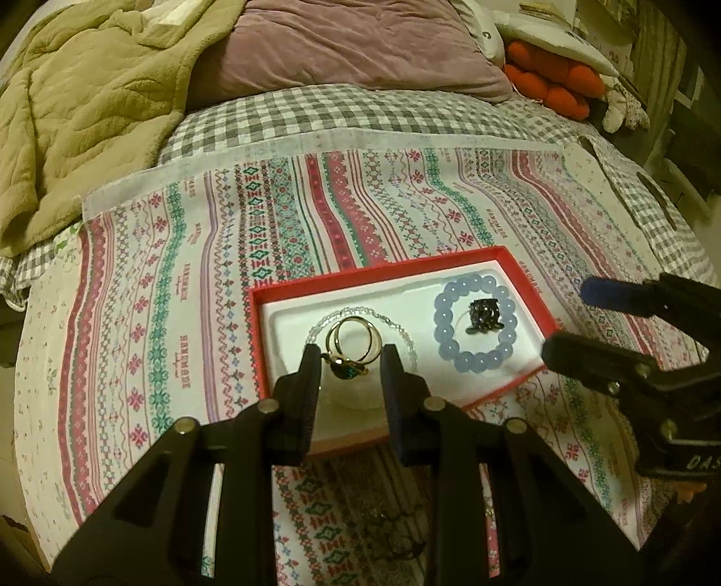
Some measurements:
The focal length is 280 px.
Operator: How far is the spot at pixel (399, 337) from where the picture was taken? (Unit: inches) Digits only.
Robot: 6.2
Operator: How far is the spot at pixel (293, 98) from me, looking through this camera? (Unit: inches) Digits only.
Robot: 14.0
Operator: How far is the spot at pixel (210, 360) from where the picture was taken? (Unit: inches) Digits only.
Robot: 6.7
Operator: Is the spot at pixel (551, 350) more in the foreground than the spot at pixel (414, 63)?
Robot: Yes.
Operator: In three-dimensional space, how far apart are the spot at pixel (194, 289) and the spot at pixel (293, 98)? (Unit: inches) Digits only.
Robot: 13.2
